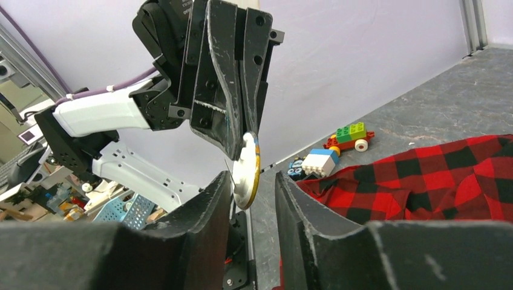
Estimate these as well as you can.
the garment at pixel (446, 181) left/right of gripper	Right
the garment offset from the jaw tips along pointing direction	5.5 inches
